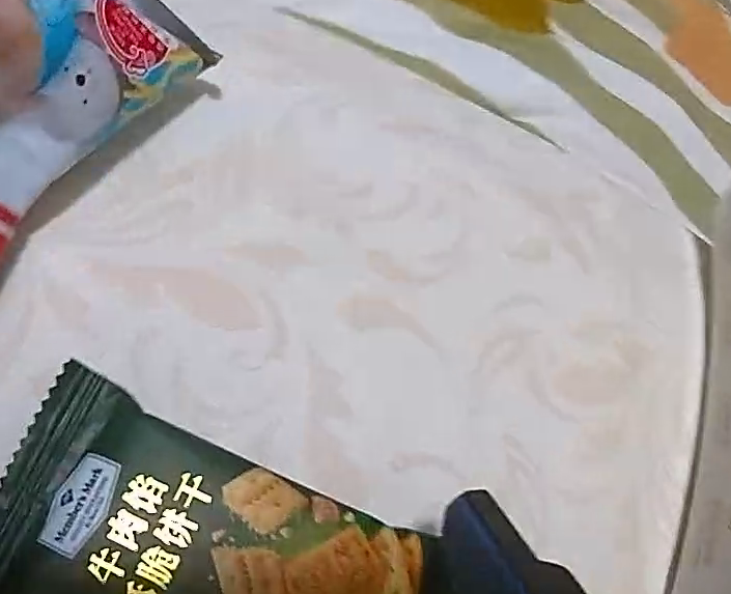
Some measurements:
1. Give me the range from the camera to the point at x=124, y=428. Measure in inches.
4.2 in or so.
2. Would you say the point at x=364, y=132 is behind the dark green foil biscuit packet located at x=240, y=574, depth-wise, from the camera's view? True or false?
true
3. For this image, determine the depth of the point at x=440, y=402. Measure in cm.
It's 14.0 cm away.
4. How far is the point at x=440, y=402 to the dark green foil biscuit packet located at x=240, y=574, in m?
My estimate is 0.059 m.
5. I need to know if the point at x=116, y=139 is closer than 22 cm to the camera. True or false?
true
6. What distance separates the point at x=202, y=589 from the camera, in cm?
About 9.7 cm from the camera.
